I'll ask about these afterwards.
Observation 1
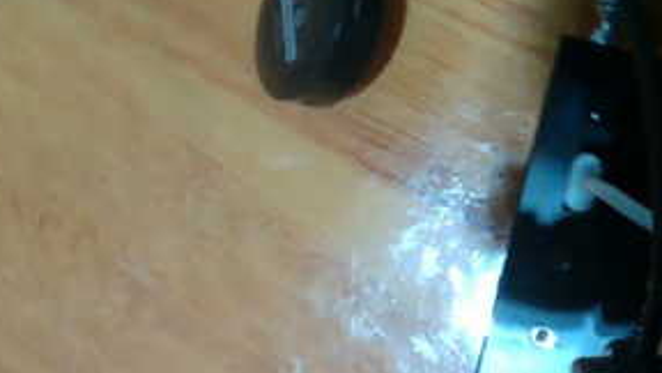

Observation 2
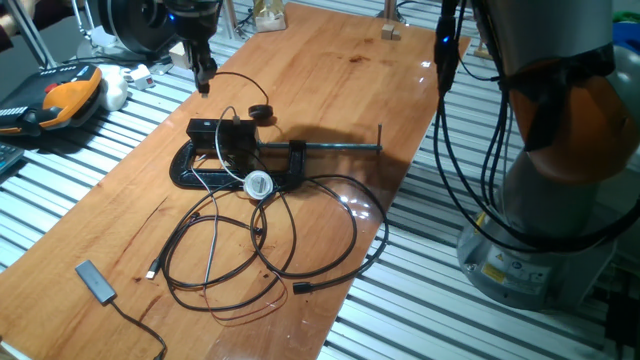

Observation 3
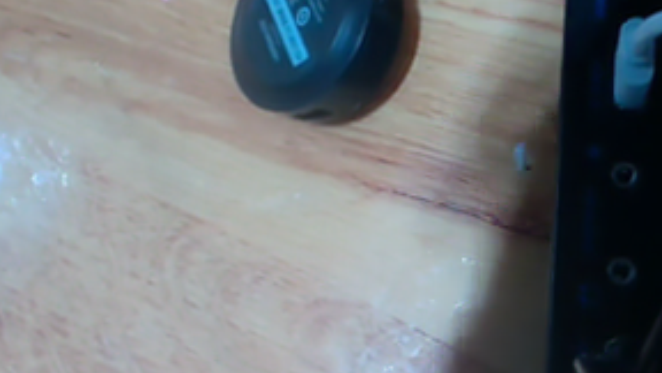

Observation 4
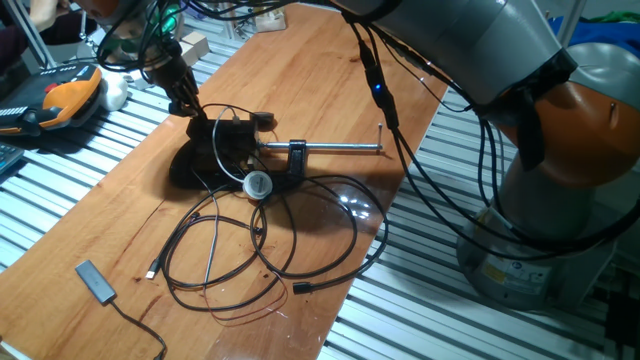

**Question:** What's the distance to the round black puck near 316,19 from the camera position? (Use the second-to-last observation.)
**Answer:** 0.309 m

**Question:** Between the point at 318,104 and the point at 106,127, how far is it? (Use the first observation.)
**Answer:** 0.088 m

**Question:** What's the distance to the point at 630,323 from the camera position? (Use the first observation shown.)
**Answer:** 0.283 m

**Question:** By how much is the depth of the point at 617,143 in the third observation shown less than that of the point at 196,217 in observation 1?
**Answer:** 0.168 m

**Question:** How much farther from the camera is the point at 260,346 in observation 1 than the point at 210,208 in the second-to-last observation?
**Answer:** 0.052 m

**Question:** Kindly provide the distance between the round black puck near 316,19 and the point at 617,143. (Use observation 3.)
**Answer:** 0.111 m

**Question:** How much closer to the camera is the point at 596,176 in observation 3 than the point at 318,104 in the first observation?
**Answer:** 0.141 m

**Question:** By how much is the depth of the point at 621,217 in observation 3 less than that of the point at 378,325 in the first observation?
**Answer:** 0.155 m

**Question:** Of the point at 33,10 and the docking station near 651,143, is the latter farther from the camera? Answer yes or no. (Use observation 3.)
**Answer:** no

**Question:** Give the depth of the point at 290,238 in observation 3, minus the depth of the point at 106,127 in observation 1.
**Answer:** -0.074 m

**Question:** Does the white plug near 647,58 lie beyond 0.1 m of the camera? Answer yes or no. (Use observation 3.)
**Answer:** yes

